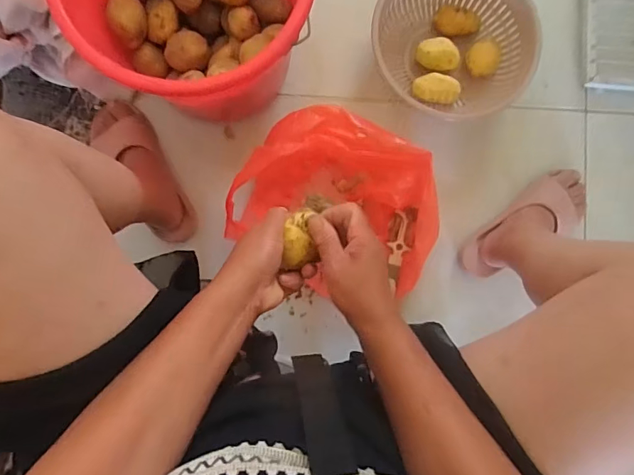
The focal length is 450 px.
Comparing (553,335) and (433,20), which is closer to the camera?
(553,335)

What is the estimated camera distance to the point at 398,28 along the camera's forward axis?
2.426 ft

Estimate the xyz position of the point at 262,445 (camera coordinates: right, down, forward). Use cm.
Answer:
(-3.9, 15.0, 32.8)

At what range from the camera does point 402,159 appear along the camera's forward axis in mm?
663

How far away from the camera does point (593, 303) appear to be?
1.109ft

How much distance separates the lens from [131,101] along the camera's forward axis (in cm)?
73.0

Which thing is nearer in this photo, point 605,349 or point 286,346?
point 605,349

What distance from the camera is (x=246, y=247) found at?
1.386 feet

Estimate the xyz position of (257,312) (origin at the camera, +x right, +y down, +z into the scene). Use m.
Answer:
(-0.055, 0.069, 0.417)

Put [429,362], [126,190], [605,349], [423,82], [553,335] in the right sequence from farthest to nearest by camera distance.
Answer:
[423,82] > [126,190] > [429,362] > [553,335] > [605,349]

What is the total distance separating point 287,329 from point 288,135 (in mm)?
313

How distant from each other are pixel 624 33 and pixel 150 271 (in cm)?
87.9

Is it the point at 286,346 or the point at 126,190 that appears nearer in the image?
the point at 126,190

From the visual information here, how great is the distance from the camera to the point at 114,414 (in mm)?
325

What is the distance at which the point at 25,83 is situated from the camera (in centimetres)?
72.1

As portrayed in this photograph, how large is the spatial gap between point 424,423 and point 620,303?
0.171 m

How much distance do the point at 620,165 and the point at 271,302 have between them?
0.709 meters

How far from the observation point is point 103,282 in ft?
1.117

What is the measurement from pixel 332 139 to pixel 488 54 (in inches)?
12.27

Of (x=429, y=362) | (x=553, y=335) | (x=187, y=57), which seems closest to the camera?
(x=553, y=335)

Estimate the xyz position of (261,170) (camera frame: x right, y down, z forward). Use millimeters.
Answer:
(-80, -97, 641)

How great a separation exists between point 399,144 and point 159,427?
488 mm

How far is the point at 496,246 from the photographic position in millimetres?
693
